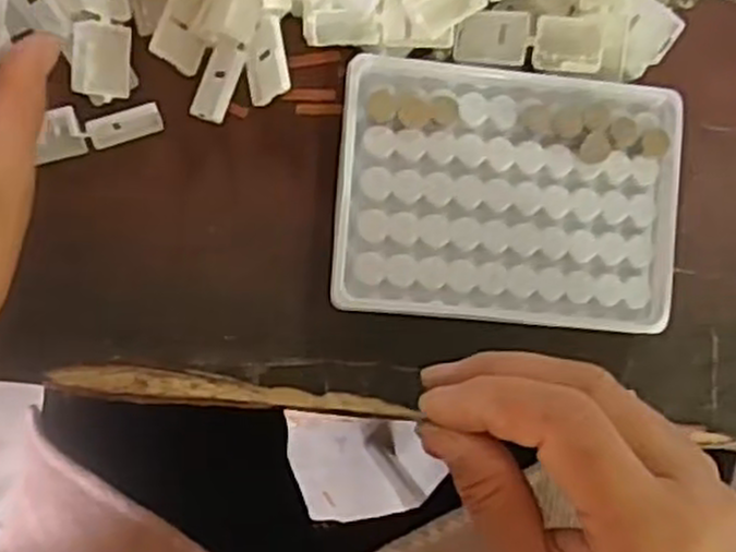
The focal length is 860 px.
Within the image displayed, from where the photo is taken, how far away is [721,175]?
0.374 m

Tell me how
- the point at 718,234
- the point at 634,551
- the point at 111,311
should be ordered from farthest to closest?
1. the point at 718,234
2. the point at 111,311
3. the point at 634,551

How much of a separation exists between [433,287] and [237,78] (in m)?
0.105

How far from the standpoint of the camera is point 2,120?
269mm

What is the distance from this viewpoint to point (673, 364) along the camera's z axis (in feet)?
1.182

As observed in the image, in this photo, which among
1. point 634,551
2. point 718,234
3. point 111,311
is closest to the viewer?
point 634,551

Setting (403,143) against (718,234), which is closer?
(403,143)

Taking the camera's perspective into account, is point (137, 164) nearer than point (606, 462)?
No

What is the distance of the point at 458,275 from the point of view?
328 millimetres

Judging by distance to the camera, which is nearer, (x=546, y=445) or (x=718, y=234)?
(x=546, y=445)

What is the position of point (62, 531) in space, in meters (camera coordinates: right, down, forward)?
(-0.162, 0.136, 0.440)

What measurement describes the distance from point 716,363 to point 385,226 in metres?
0.153

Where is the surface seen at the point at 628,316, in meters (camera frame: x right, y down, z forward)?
(0.101, 0.016, 0.339)

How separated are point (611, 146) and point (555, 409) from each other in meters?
0.142

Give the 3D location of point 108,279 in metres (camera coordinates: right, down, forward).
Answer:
(-0.099, 0.002, 0.323)

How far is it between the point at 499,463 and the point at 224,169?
161mm

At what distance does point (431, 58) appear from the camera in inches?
13.54

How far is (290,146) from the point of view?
1.126 ft

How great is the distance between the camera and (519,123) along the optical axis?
334 millimetres

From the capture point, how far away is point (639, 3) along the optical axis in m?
0.341

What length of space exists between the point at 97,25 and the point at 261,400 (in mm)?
152

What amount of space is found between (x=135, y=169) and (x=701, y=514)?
0.755 ft

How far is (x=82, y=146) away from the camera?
0.325 metres
